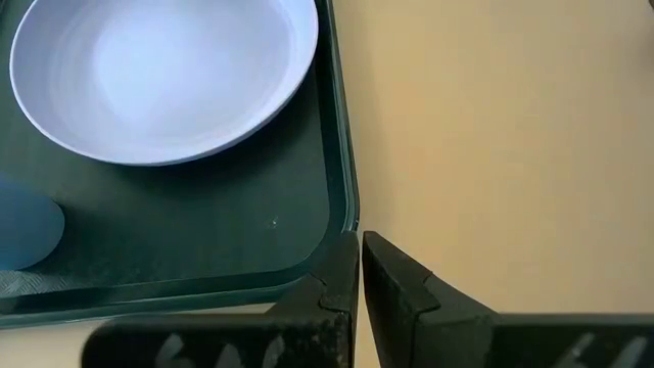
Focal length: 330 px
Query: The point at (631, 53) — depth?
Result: 33.3 cm
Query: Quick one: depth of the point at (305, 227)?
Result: 25.8 cm
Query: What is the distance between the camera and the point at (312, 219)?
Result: 26.0 cm
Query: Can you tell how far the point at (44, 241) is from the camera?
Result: 23.8 cm
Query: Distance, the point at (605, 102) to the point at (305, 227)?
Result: 30.9 cm
